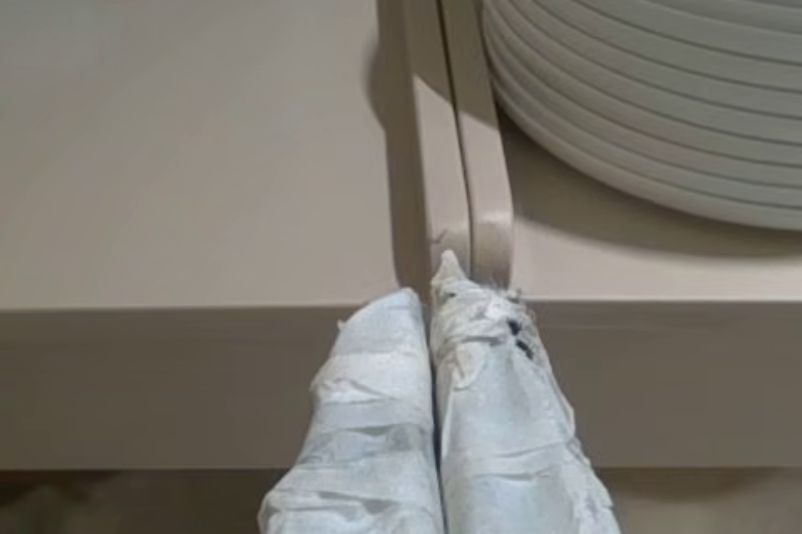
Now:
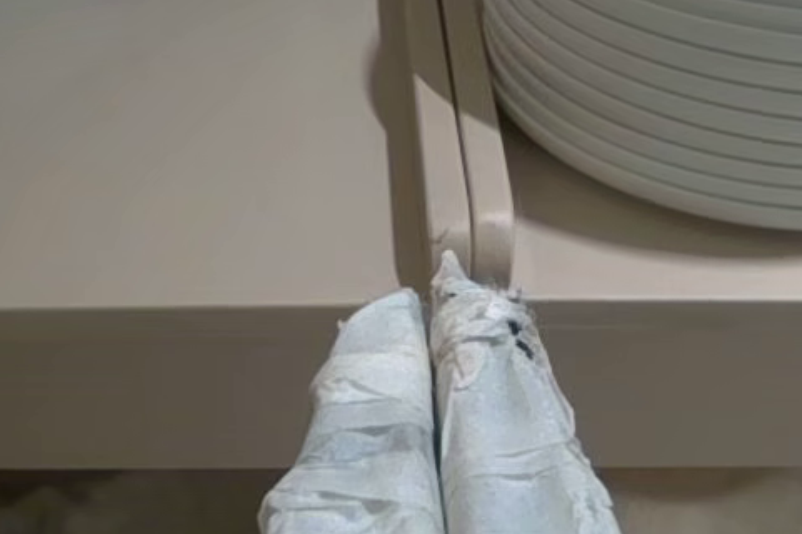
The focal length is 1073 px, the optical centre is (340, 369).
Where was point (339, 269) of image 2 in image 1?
[338, 270]
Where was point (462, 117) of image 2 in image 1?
[461, 117]
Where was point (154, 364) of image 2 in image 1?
[153, 364]
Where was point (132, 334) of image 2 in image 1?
[131, 334]
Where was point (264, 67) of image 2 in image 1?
[263, 66]
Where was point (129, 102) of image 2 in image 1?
[127, 101]
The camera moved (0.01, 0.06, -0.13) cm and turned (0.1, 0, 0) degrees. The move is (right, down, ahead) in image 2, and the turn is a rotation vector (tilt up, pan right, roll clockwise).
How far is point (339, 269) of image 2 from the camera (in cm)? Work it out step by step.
In image 1: (338, 270)
Lens distortion: small
Without the rotation = (338, 270) rotated by (-0.1, 0, 0) degrees = (338, 272)
Shift in y = 272 − 269 = 3 px, too small to triangulate
Estimated depth ≈ 38.5 cm
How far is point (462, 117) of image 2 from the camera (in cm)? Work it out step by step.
In image 1: (461, 117)
Lens distortion: small
Without the rotation = (461, 117) rotated by (-0.1, 0, 0) degrees = (461, 119)
Shift in y = 119 − 117 = 2 px, too small to triangulate
Estimated depth ≈ 40.5 cm
